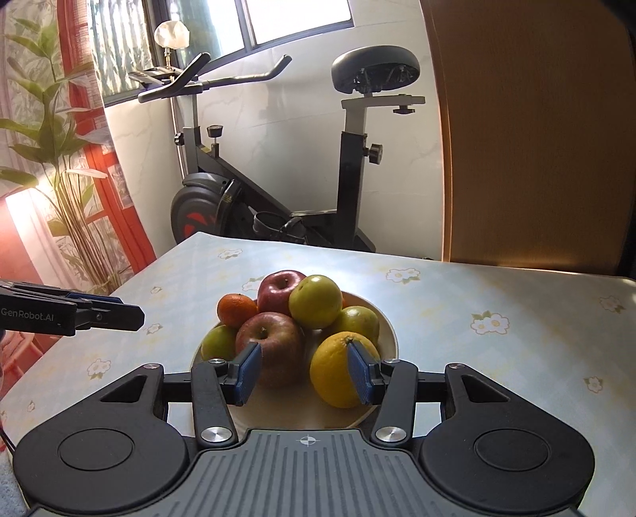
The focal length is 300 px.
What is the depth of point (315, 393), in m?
0.246
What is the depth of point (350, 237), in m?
0.841
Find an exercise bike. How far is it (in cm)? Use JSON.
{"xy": [217, 200], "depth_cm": 98.0}
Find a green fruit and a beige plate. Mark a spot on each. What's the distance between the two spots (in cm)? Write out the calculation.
Green fruit: pixel (317, 298), depth: about 24.7 cm
Beige plate: pixel (297, 406), depth: about 23.8 cm
Difference in the image plane: about 9.4 cm
Depth difference = 24.7 - 23.8 = 0.9 cm
Straight-line distance = sqrt(difference in the image plane^2 + depth difference^2) = sqrt(9.4^2 + 0.9^2) = 9.4 cm
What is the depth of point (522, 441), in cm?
4.4
